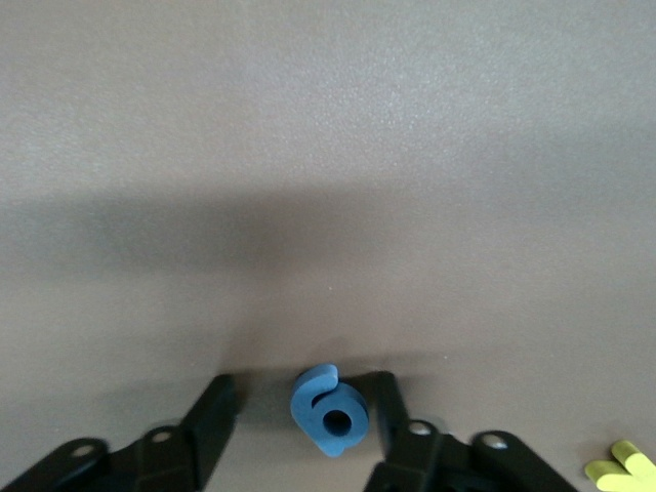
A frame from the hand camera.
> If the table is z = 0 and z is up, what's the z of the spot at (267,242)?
0 cm
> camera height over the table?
14 cm
